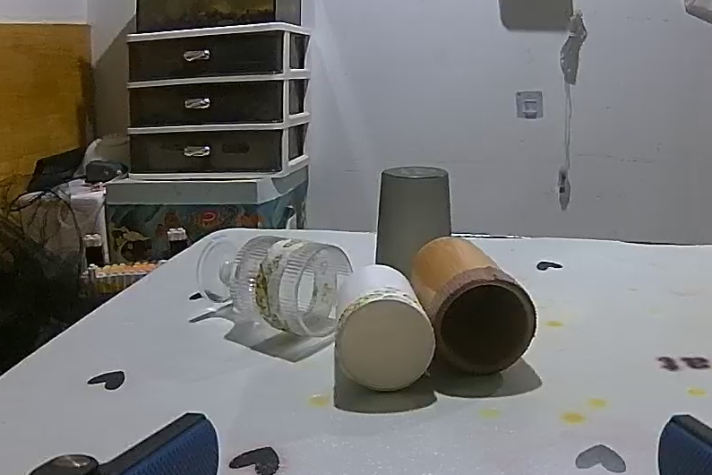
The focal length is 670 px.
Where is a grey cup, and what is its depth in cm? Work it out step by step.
Location: (412, 194)
Endpoints: (378, 220), (450, 223)
Span in the image = √((450 − 378)² + (223 − 220)²) = 72 px
Real span ≈ 6.3 cm
Depth = focal length × real span / span in the image = 670 × 6.3 / 72 = 58.6 cm
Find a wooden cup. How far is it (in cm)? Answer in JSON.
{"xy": [482, 312], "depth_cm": 47.0}
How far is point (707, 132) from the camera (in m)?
1.288
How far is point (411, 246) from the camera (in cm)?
57.0
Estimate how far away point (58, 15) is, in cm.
121.6
